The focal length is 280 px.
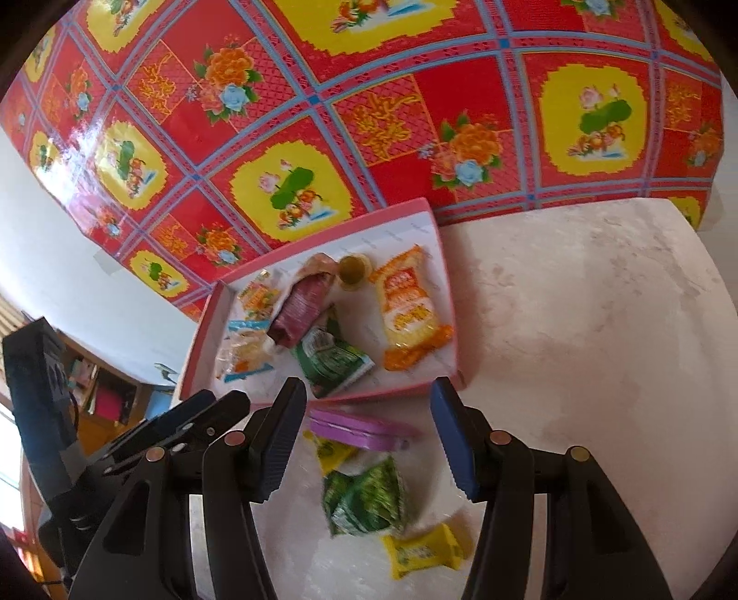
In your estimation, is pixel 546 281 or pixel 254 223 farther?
pixel 254 223

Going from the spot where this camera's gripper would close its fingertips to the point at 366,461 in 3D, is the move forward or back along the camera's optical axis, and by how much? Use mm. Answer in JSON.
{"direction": "forward", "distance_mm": 40}

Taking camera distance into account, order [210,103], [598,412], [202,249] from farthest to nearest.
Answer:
[202,249]
[210,103]
[598,412]

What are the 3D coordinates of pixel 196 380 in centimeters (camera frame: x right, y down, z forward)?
(-19.6, 8.0, 26.9)

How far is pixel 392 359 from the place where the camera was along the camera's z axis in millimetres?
187

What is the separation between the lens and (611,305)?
146mm

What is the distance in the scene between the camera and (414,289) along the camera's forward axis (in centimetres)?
19.9

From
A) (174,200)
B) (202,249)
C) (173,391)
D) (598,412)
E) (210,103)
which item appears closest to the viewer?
(598,412)

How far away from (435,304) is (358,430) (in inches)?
4.27

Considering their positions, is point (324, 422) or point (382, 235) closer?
point (324, 422)

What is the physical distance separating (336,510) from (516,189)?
11.13 inches

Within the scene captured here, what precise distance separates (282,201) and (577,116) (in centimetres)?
28.0

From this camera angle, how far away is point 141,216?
0.847ft

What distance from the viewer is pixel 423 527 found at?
0.129 meters

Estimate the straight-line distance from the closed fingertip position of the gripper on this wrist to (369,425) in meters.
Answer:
0.023

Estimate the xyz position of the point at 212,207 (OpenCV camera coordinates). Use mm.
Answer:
(-170, -111, 259)

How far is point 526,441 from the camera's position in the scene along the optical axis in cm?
13.5

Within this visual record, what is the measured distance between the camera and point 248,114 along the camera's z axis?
176 mm

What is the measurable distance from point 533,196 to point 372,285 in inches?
6.92

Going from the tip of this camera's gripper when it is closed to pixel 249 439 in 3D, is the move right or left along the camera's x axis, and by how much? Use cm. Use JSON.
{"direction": "left", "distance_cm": 3.7}

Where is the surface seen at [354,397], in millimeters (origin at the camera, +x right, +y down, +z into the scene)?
(-9, 53, 165)

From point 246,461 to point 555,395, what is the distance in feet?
0.544

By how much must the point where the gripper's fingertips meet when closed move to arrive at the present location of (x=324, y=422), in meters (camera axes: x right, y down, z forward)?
(-0.026, 0.026, 0.018)

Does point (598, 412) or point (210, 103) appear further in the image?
point (210, 103)

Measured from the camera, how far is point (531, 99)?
14.2cm

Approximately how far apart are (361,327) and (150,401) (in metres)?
1.845

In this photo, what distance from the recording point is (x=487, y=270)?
0.695ft
